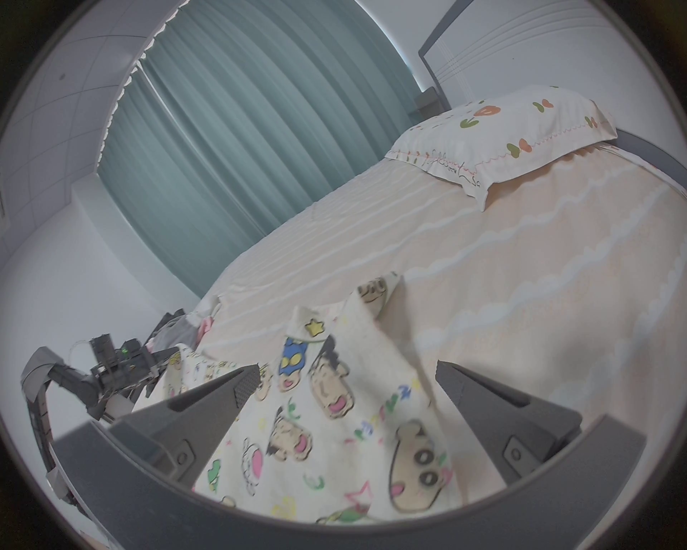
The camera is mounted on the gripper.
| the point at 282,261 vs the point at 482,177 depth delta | 350 mm |
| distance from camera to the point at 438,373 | 86 mm |
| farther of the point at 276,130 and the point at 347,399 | the point at 276,130 |
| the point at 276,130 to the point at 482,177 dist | 1436 mm |
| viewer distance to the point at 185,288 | 2106 mm |
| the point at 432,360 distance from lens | 118 mm |
